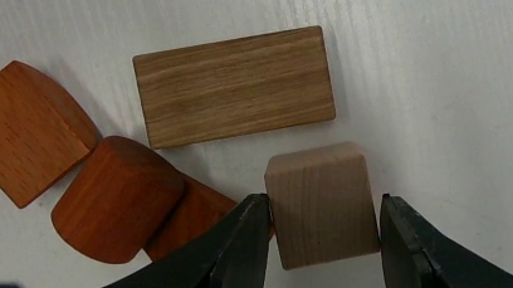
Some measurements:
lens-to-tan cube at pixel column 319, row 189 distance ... 143mm
